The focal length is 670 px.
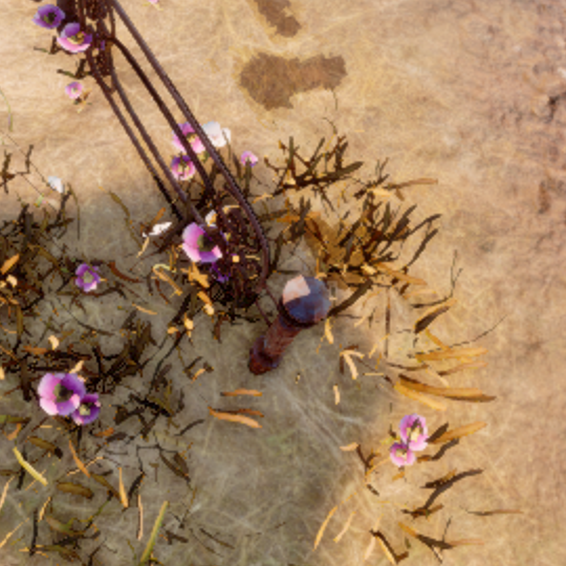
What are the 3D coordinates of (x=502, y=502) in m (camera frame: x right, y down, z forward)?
(0.91, 0.88, 3.21)

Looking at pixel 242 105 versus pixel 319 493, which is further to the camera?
pixel 242 105

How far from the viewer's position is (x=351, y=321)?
335 cm

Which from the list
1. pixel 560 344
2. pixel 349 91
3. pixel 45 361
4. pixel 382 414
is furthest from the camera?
pixel 349 91

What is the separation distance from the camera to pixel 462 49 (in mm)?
4168

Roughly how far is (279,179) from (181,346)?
1.02 meters

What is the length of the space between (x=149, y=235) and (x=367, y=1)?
2.25 metres

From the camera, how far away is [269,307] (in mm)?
3273

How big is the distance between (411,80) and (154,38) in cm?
157

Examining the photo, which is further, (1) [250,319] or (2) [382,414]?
(2) [382,414]

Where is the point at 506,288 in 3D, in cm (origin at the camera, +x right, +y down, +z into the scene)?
(112, -1, 358)

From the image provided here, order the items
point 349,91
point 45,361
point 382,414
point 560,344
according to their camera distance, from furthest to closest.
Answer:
point 349,91 → point 560,344 → point 382,414 → point 45,361

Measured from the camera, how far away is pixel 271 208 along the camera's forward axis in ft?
11.4

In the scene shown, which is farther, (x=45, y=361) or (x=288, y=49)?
(x=288, y=49)

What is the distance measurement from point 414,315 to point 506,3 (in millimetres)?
2414

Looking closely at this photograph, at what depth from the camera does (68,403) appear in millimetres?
2628

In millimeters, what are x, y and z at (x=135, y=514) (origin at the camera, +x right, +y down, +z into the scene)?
(-600, 884, 2896)

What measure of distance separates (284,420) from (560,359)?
4.56ft

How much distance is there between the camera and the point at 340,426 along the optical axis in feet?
10.4

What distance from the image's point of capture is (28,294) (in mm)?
3050

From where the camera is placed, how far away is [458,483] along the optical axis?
3.20m

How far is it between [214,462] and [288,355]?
557 millimetres

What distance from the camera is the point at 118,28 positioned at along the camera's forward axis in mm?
3627
